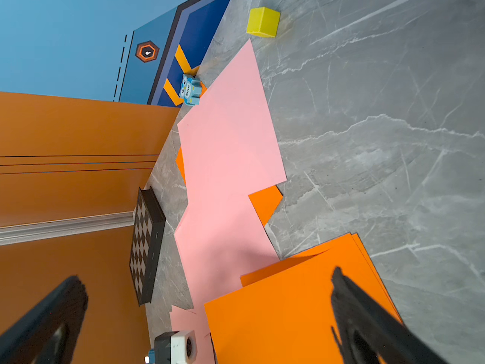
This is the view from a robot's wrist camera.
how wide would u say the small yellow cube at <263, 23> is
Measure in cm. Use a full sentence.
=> Measured across, the small yellow cube at <263, 23> comes to 3.9 cm.
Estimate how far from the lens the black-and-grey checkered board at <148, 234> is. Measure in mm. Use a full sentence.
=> The camera sees the black-and-grey checkered board at <148, 234> at a depth of 720 mm.
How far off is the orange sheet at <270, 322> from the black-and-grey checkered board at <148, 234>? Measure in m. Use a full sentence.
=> The vector from the black-and-grey checkered board at <148, 234> to the orange sheet at <270, 322> has a length of 0.486 m.
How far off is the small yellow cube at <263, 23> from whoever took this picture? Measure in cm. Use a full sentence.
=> Along the camera's viewing axis, the small yellow cube at <263, 23> is 32.8 cm out.
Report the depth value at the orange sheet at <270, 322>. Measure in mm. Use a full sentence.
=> Along the camera's viewing axis, the orange sheet at <270, 322> is 301 mm out.
